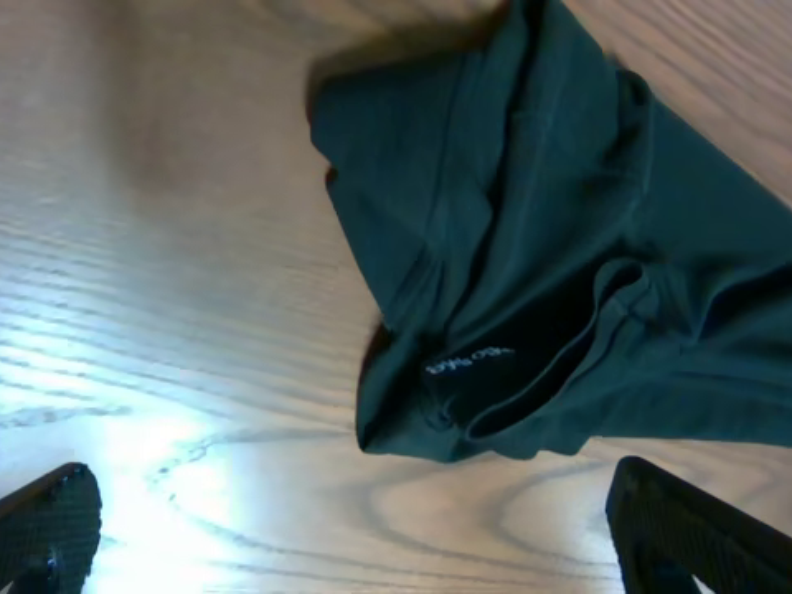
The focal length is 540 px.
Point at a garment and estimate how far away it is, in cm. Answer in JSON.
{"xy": [584, 263], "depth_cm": 30.2}
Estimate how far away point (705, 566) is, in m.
0.07
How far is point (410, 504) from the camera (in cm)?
31.4
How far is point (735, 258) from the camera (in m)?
0.34
